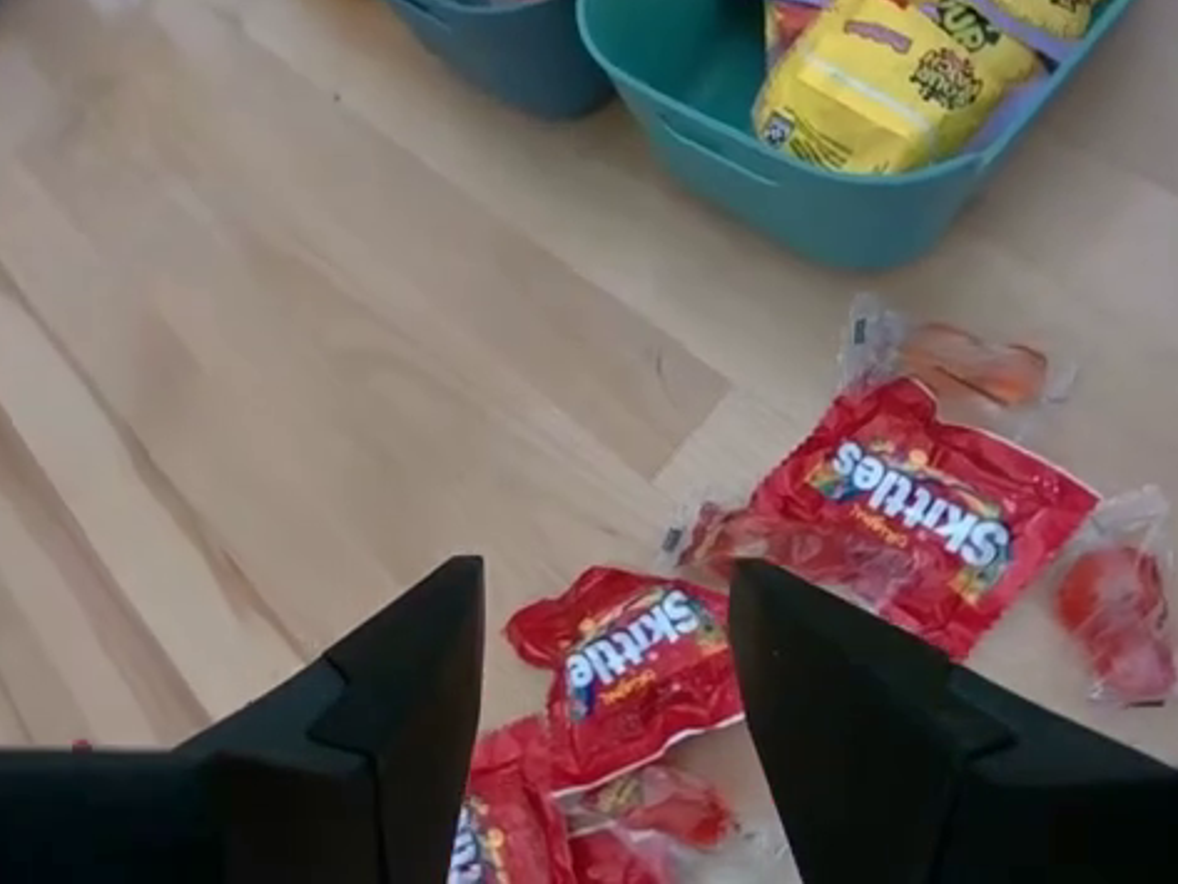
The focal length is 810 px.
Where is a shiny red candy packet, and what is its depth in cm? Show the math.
Pixel: (626, 636)
Edges: (600, 568), (661, 753)
Apparent size = √((661 − 600)² + (753 − 568)²) = 195 px
Real size ≈ 6.5 cm
Distance = focal length × real size ÷ apparent size = 810 × 6.5 ÷ 195 = 27.0 cm
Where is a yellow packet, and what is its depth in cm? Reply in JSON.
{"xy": [875, 98], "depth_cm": 27.7}
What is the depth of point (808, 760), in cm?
8.2
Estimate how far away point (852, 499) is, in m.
0.27
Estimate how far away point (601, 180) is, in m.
0.34
